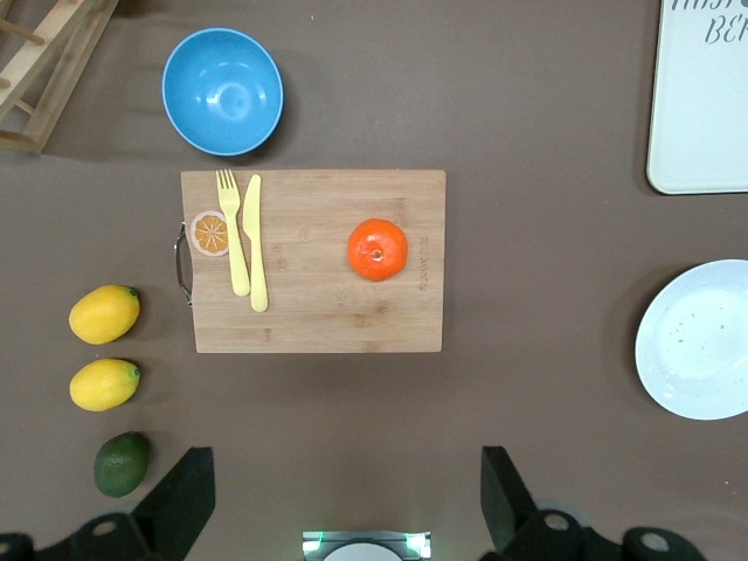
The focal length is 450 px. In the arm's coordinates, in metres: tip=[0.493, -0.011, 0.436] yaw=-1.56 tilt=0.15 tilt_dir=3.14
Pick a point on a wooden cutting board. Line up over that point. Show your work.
Wooden cutting board: pixel (325, 310)
Going straight down, the gripper lands at: (369, 263)
Error right in the image ~ -0.060 m
Error up in the image ~ -0.070 m
Image right, in the arm's axes = (cos(yaw), sin(yaw)) = (cos(-1.56), sin(-1.56)) = (0.011, -1.000)
Image up, in the arm's axes = (-sin(yaw), cos(yaw)) = (1.000, 0.011)
Move = error right * image right + error up * image up = -0.060 * (0.011, -1.000) + (-0.070) * (1.000, 0.011) = (-0.071, 0.059) m
Goal = tip + move = (0.493, -0.011) + (-0.071, 0.059) = (0.422, 0.048) m
Distance to move = sqrt((-0.071)**2 + 0.059**2) = 0.092 m
Lined up to begin with (within 0.02 m)? 0.092 >= 0.02, so no
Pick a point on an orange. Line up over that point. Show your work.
Orange: pixel (378, 242)
Going straight down, the gripper lands at: (369, 263)
Error right in the image ~ 0.011 m
Error up in the image ~ 0.025 m
Image right, in the arm's axes = (cos(yaw), sin(yaw)) = (cos(-1.56), sin(-1.56)) = (0.011, -1.000)
Image up, in the arm's axes = (-sin(yaw), cos(yaw)) = (1.000, 0.011)
Move = error right * image right + error up * image up = 0.011 * (0.011, -1.000) + 0.025 * (1.000, 0.011) = (0.025, -0.011) m
Goal = tip + move = (0.493, -0.011) + (0.025, -0.011) = (0.518, -0.022) m
Distance to move = sqrt(0.025**2 + (-0.011)**2) = 0.027 m
Lined up to begin with (within 0.02 m)? 0.027 >= 0.02, so no
